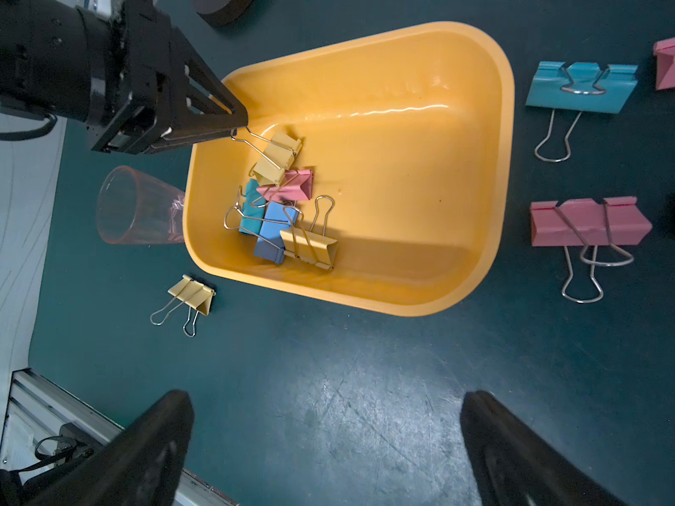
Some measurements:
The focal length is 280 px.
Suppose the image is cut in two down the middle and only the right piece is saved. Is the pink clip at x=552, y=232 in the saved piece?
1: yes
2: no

1

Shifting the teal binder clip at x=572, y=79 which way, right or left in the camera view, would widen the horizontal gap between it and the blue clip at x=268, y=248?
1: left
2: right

2

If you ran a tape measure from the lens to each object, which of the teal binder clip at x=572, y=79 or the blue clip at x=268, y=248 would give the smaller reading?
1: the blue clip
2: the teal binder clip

2

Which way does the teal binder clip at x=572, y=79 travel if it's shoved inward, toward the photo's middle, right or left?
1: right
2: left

2

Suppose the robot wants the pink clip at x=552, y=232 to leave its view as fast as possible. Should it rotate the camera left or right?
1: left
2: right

1

